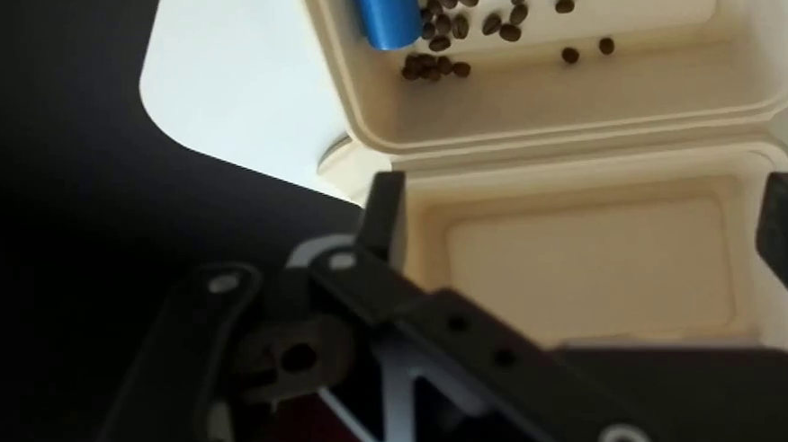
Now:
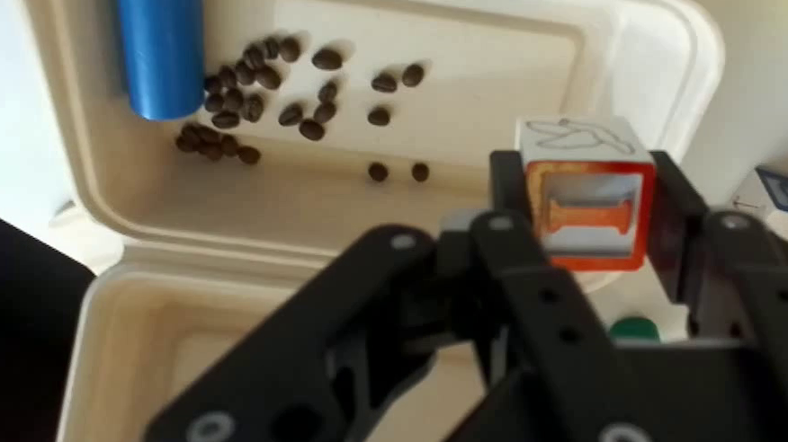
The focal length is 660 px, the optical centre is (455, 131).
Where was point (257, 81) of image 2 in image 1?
[460, 2]
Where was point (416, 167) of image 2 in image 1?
[602, 43]
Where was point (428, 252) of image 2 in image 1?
on the gripper
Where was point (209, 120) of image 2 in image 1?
[426, 47]
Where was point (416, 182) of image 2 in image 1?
[605, 55]
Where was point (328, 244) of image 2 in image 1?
[547, 123]
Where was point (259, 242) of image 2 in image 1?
[491, 133]
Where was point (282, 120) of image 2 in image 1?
[485, 30]
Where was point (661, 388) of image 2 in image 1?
on the gripper
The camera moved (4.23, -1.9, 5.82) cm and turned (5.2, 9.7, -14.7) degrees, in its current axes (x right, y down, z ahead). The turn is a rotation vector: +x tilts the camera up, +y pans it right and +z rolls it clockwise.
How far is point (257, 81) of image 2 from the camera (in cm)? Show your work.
Match in image 1: (460, 2)
Lens distortion: small
With the camera's turn undone = (460, 2) rotated by (-5.2, -9.7, 14.7) degrees = (374, 53)
Disparity in x = 374 − 257 = 117 px
Pixels from centre = 374 − 455 = -81 px
Depth = (focal length × move right − pixels from centre × move ahead) / disparity = (660 × 4.23 − (-81) × 5.82) / 117 = (2791.8 − (-471.42)) / 117 = 3263.22 / 117 = 27.9 cm
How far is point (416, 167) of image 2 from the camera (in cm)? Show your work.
Match in image 1: (602, 43)
Lens distortion: small
With the camera's turn undone = (602, 43) rotated by (-5.2, -9.7, 14.7) degrees = (498, 129)
Disparity in x = 498 − 416 = 82 px
Pixels from centre = 498 − 455 = 43 px
Depth = (focal length × move right − pixels from centre × move ahead) / disparity = (660 × 4.23 − 43 × 5.82) / 82 = (2791.8 − 250.26) / 82 = 2541.54 / 82 = 31.0 cm
